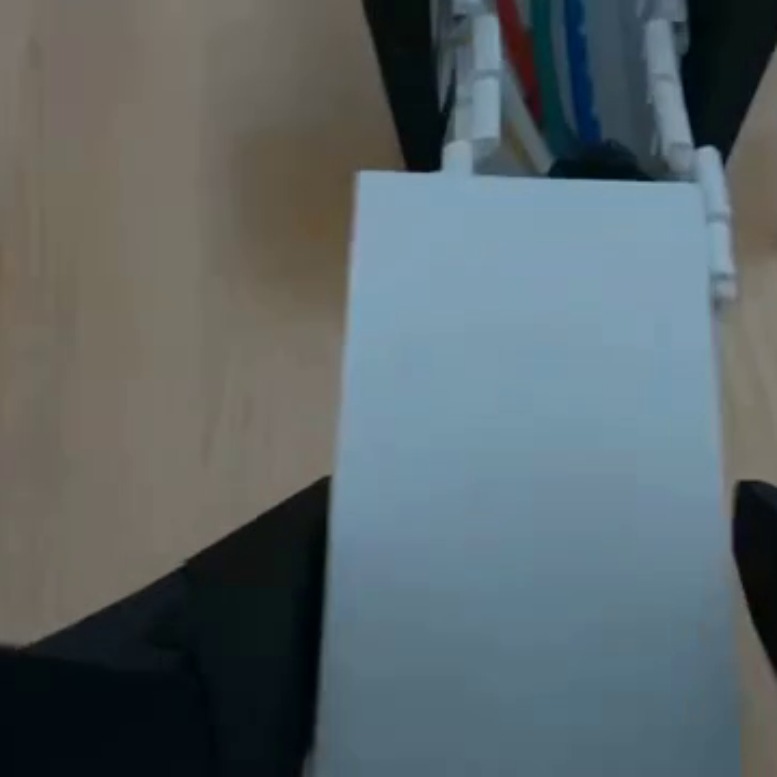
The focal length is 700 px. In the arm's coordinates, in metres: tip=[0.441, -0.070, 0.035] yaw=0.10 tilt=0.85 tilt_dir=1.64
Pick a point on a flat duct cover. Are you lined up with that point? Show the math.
Flat duct cover: pixel (527, 452)
Spot straight below the gripper: (540, 510)
Gap right in the image ~ -0.004 m
Gap up in the image ~ -0.004 m
Image right, in the arm's axes = (cos(yaw), sin(yaw)) = (cos(0.10), sin(0.10)) = (0.995, 0.100)
Image up, in the arm's axes = (-sin(yaw), cos(yaw)) = (-0.100, 0.995)
Move = gap right * image right + gap up * image up = -0.004 * (0.995, 0.100) + (-0.004) * (-0.100, 0.995) = (-0.004, -0.004) m
Target = tip + move = (0.441, -0.070) + (-0.004, -0.004) = (0.437, -0.074) m
Length of the move = sqrt((-0.004)**2 + (-0.004)**2) = 0.006 m
Lined up (within 0.02 m)? 0.006 < 0.02, so yes
